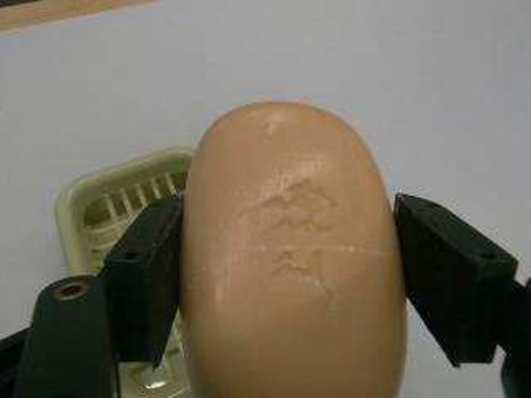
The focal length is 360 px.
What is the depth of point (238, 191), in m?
0.085
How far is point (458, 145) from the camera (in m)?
0.263
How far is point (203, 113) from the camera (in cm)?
26.0
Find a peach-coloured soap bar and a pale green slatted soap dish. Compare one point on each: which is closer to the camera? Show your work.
Peach-coloured soap bar: pixel (292, 286), depth ≈ 7.6 cm
Pale green slatted soap dish: pixel (103, 199), depth ≈ 19.5 cm
Comparison: 7.6 < 19.5
Closer to the camera: peach-coloured soap bar
